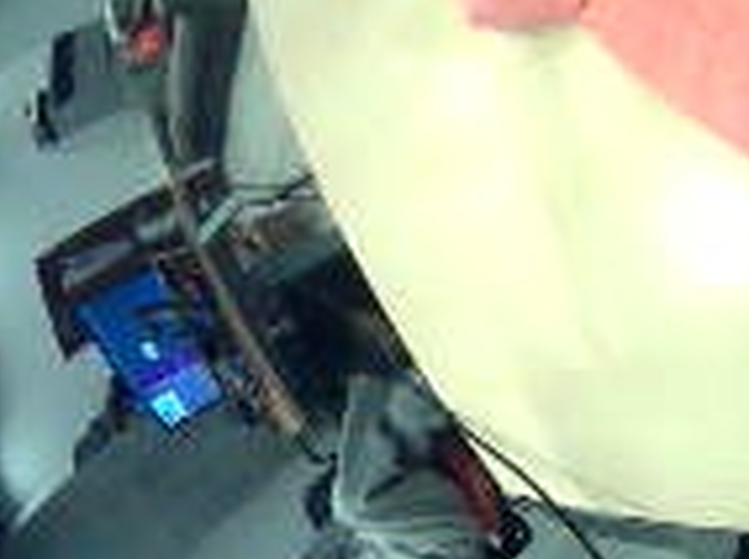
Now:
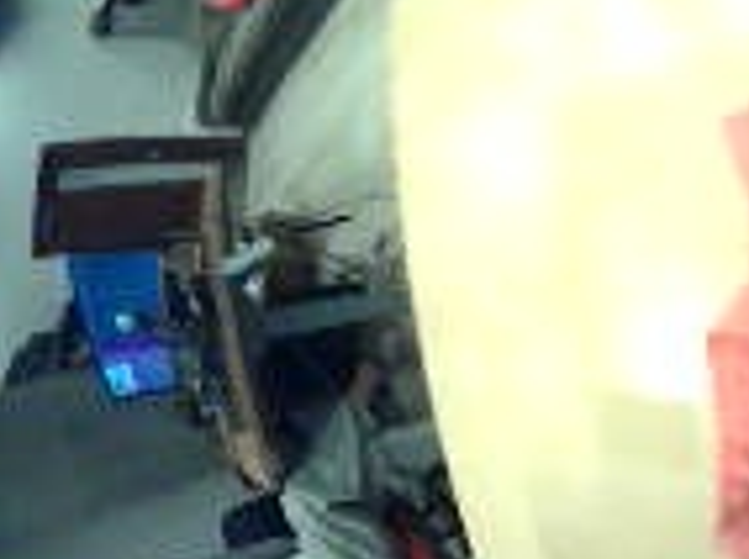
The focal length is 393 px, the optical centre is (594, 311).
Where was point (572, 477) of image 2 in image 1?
[419, 160]
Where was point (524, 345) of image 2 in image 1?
[348, 54]
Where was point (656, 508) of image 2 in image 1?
[489, 128]
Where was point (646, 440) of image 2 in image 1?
[447, 47]
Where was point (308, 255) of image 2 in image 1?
[308, 236]
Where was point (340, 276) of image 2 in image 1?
hidden
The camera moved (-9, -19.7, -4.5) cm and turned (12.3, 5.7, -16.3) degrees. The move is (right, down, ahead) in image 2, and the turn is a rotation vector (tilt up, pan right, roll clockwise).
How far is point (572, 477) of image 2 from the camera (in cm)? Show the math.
Match in image 1: (419, 160)
Lens distortion: too large to triangulate
Depth by eye ≈ 27.5 cm
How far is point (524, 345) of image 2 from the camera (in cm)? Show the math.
Match in image 1: (348, 54)
Lens distortion: too large to triangulate
Depth by eye ≈ 27.8 cm
